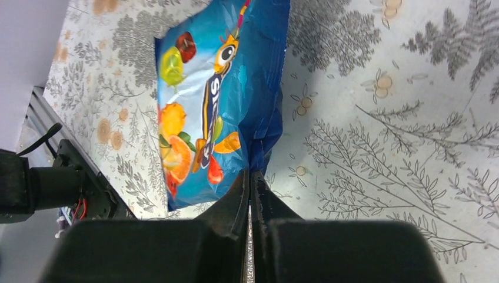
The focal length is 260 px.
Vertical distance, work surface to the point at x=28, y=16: 0.04 m.
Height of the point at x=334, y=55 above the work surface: 0.00 m.
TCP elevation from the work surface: 0.08 m.
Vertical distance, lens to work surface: 0.21 m.
